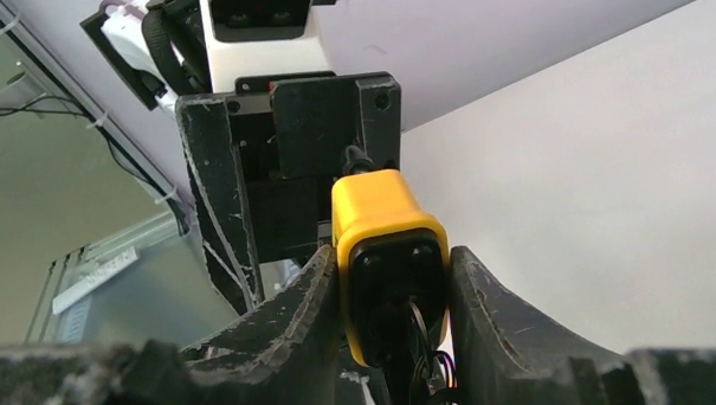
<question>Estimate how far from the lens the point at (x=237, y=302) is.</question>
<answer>roughly 26.5 centimetres</answer>
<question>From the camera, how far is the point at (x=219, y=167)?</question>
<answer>roughly 22.6 centimetres</answer>
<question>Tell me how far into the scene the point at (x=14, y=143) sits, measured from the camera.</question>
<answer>roughly 110.6 centimetres</answer>
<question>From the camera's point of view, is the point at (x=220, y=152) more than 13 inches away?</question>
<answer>no</answer>
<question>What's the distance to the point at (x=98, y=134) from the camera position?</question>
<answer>roughly 77.8 centimetres</answer>
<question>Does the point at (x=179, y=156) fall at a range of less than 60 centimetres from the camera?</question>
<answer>no</answer>
